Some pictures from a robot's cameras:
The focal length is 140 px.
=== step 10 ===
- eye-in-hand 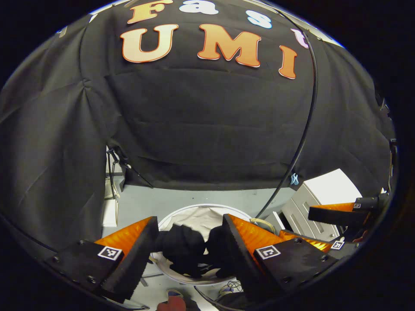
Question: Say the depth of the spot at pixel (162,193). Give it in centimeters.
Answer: 102.9 centimetres

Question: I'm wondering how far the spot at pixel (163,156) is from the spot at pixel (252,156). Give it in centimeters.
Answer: 60.5 centimetres

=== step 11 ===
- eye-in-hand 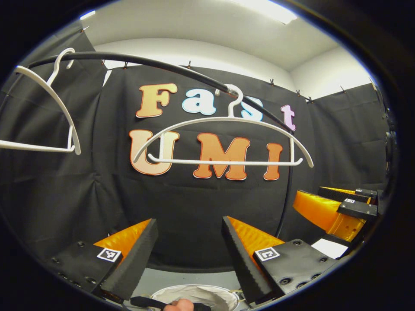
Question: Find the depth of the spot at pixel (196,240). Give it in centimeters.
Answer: 76.0 centimetres

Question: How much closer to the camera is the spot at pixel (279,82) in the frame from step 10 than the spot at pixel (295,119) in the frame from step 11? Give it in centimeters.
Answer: 40.4 centimetres

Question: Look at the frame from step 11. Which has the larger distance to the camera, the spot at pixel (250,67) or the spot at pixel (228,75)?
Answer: the spot at pixel (250,67)

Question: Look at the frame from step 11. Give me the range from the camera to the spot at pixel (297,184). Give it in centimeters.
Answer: 76.2 centimetres

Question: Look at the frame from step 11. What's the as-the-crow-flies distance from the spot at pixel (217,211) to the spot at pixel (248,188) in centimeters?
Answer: 25.7 centimetres

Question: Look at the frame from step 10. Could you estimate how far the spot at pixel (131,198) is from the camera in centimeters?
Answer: 92.3 centimetres

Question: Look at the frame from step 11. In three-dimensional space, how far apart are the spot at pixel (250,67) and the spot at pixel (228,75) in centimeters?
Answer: 42.9 centimetres

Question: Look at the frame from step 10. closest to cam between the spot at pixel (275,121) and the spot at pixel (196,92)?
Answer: the spot at pixel (196,92)

